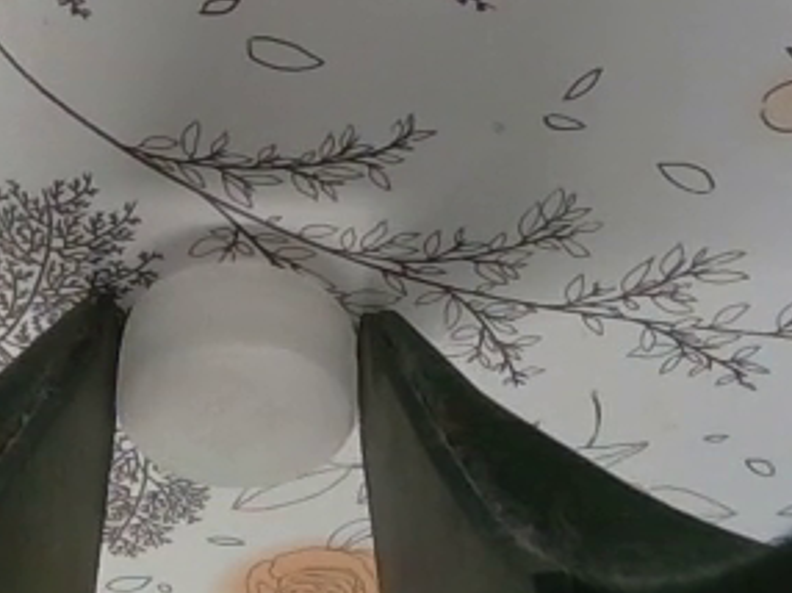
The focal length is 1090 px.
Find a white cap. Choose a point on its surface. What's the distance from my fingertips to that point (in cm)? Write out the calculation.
Where the fingertips would meet: at (233, 327), depth ≈ 14.9 cm
White cap: at (239, 367), depth ≈ 13.7 cm
Ahead = object depth − fingertip depth = 13.7 − 14.9 = -1.2 cm
Right of the fingertips ≈ 0.1 cm
Down from the fingertips ≈ 0.3 cm
Distance = √(ahead² + right² + down²) = √((-1.2)² + 0.1² + 0.3²) = 1.2 cm
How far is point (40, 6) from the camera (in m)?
0.119
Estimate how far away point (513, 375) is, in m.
0.154
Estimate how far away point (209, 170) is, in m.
0.132
